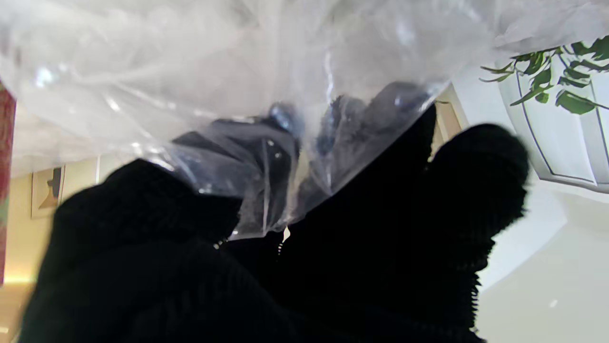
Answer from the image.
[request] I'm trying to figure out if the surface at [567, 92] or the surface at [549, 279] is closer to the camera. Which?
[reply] the surface at [549, 279]
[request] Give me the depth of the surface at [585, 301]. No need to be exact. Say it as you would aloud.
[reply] nine inches
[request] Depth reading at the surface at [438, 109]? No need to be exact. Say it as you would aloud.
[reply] thirteen inches
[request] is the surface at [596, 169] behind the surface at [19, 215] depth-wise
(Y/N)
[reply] N
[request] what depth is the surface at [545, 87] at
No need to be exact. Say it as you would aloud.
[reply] twelve inches
